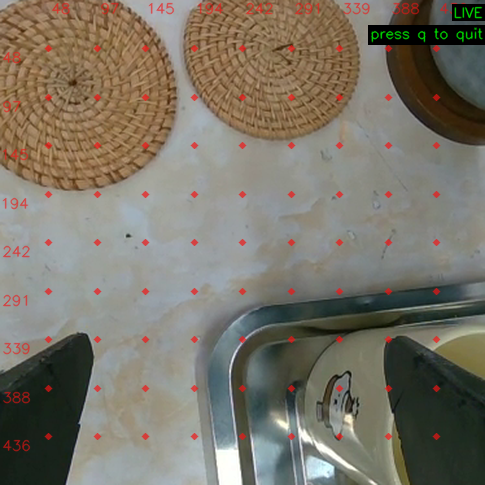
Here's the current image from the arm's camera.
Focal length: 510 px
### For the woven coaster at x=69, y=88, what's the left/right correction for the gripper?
8.8 centimetres left, approximately.

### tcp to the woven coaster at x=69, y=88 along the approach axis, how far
Around 16.2 centimetres to go.

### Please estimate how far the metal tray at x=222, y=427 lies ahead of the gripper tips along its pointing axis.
2.7 centimetres or so.

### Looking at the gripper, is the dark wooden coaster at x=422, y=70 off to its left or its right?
Right, judging by the image.

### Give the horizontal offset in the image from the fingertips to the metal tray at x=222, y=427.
Probably 0.7 centimetres left.

